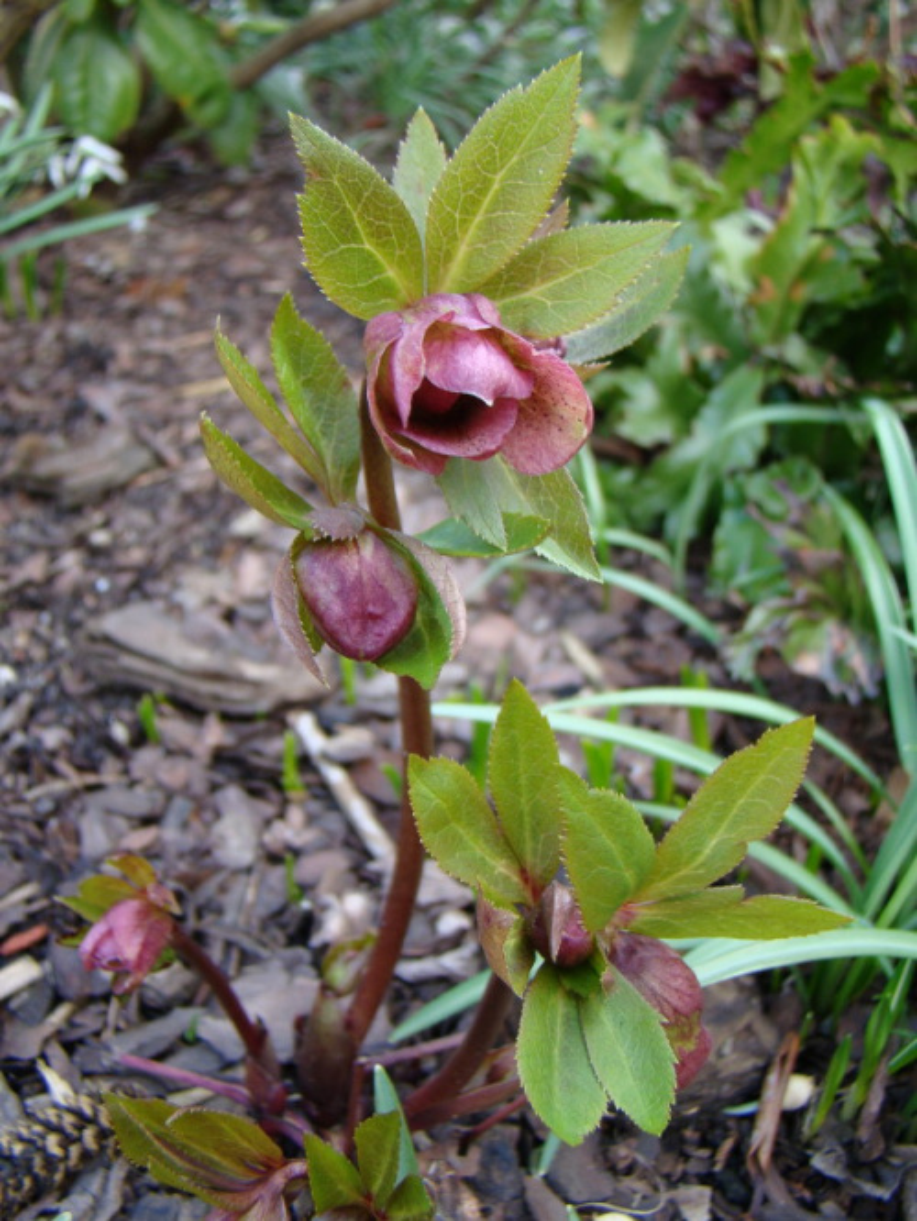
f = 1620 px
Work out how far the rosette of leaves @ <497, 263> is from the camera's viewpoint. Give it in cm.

approx. 38.2 centimetres

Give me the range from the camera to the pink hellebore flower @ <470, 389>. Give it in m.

approx. 0.358 metres

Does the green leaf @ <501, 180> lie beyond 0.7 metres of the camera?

no

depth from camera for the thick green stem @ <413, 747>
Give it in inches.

approx. 17.4 inches

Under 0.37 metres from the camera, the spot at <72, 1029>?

no

